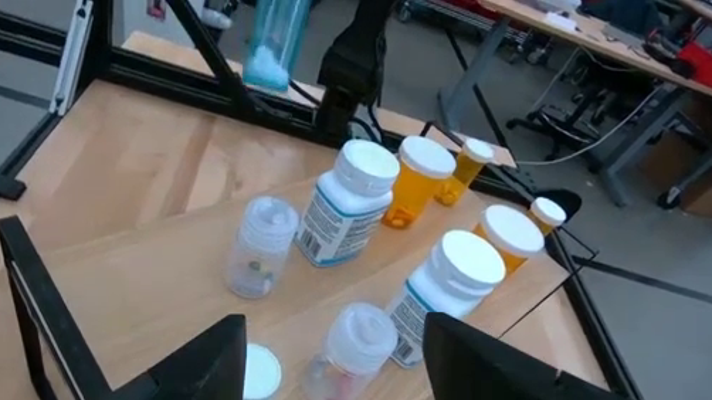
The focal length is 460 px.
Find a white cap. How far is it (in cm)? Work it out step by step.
Position in the image: (424, 155)
Edge pixels: (401, 143), (453, 169)
Apparent size = √((453 − 401)² + (169 − 143)²) = 58 px
Physical size ≈ 4.4 cm
Distance = focal length × physical size ÷ apparent size = 460 × 4.4 ÷ 58 = 34.9 cm
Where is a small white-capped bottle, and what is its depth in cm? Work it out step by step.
Position in the image: (257, 257)
Edge pixels: (235, 238), (287, 257)
Apparent size = √((287 − 235)² + (257 − 238)²) = 55 px
Physical size ≈ 3.2 cm
Distance = focal length × physical size ÷ apparent size = 460 × 3.2 ÷ 55 = 26.8 cm
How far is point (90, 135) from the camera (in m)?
0.567
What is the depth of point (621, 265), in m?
2.378
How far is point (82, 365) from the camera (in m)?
0.196
